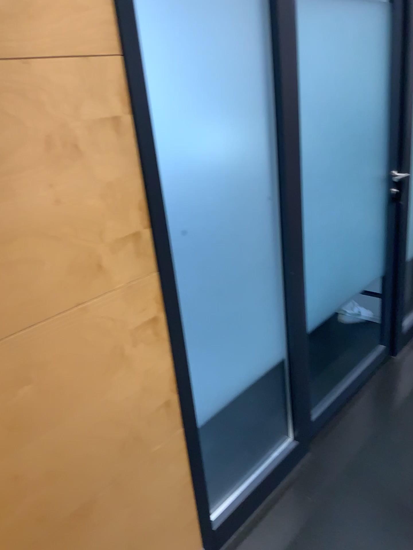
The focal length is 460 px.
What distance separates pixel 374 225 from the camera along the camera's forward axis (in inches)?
85.4

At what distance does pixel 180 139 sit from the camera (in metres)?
1.17

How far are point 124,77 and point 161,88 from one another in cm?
9

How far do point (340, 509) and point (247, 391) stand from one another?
2.23ft

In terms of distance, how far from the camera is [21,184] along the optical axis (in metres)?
0.87

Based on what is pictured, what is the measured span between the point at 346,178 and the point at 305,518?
1325 mm

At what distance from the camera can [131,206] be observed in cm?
107

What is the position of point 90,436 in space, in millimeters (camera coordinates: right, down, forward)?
(-276, 400, 1093)

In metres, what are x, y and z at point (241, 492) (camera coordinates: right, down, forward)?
(0.13, 0.83, 1.70)

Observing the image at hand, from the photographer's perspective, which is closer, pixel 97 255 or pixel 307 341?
pixel 97 255

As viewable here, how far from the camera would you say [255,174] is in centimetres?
142

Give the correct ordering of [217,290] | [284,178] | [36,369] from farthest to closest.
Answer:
[284,178], [217,290], [36,369]

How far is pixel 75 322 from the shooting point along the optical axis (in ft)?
3.33

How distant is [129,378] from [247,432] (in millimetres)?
1151

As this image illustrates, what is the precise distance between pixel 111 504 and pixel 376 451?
1237 mm

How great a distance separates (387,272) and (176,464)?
1.49 metres

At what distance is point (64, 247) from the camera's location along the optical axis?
3.16ft

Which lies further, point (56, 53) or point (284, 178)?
point (284, 178)

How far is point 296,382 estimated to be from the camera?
180 centimetres

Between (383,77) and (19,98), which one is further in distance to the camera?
(383,77)

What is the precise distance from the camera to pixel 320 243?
1.80m

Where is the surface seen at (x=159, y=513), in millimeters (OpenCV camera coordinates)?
(-134, 709, 1323)

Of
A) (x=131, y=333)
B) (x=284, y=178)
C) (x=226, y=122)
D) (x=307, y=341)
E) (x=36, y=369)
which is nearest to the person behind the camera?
(x=36, y=369)
